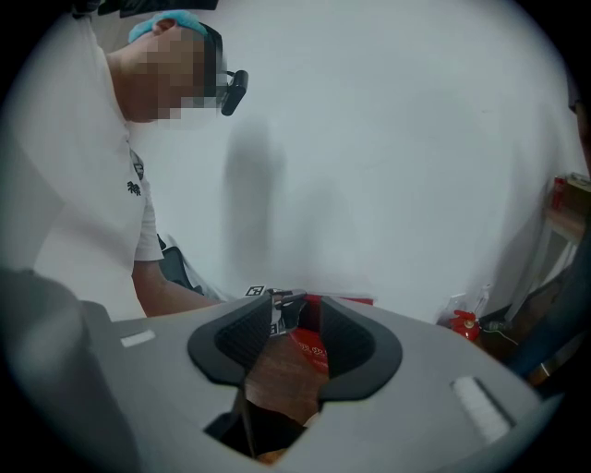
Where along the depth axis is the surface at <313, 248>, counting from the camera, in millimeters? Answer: 546 mm
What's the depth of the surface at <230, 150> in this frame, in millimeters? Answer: 512 mm
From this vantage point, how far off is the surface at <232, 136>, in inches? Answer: 19.3 in
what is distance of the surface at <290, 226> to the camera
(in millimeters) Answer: 543 mm
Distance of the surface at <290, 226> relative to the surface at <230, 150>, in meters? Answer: 0.422 m
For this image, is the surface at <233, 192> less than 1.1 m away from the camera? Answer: yes
